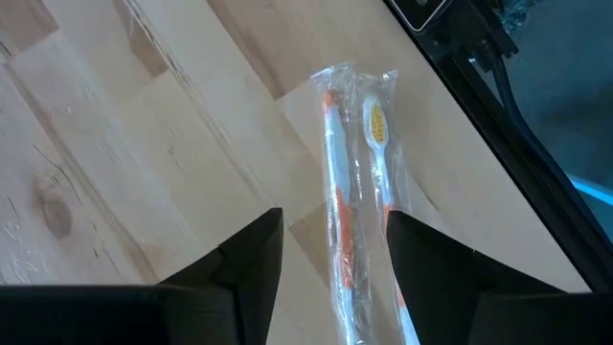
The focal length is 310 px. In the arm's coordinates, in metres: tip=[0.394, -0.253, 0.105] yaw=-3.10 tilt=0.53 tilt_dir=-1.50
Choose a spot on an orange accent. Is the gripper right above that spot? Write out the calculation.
Orange accent: at (346, 243)
Going straight down, the gripper lands at: (327, 229)
Error right in the image ≈ 0.012 m
Error up in the image ≈ -0.008 m
Image right, in the arm's axes = (cos(yaw), sin(yaw)) = (cos(-3.10), sin(-3.10)) = (-0.999, -0.042)
Image up, in the arm's axes = (-sin(yaw), cos(yaw)) = (0.042, -0.999)
Move = error right × image right + error up × image up = 0.012 × (-0.999, -0.042) + (-0.008) × (0.042, -0.999) = (-0.012, 0.007) m
New position = tip + move = (0.394, -0.253) + (-0.012, 0.007) = (0.382, -0.246) m
Distance to move = √((-0.012)² + 0.007²) = 0.014 m
Lined up (within 0.02 m)? 0.014 < 0.02, so yes
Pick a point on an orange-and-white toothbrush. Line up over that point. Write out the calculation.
Orange-and-white toothbrush: at (374, 116)
Going straight down, the gripper lands at: (327, 229)
Error right in the image ≈ 0.028 m
Error up in the image ≈ 0.065 m
Image right, in the arm's axes = (cos(yaw), sin(yaw)) = (cos(-3.10), sin(-3.10)) = (-0.999, -0.042)
Image up, in the arm's axes = (-sin(yaw), cos(yaw)) = (0.042, -0.999)
Move = error right × image right + error up × image up = 0.028 × (-0.999, -0.042) + 0.065 × (0.042, -0.999) = (-0.025, -0.066) m
New position = tip + move = (0.394, -0.253) + (-0.025, -0.066) = (0.369, -0.319) m
Distance to move = √((-0.025)² + (-0.066)²) = 0.071 m
Already lined up (within 0.02 m)? 0.071 ≥ 0.02, so no
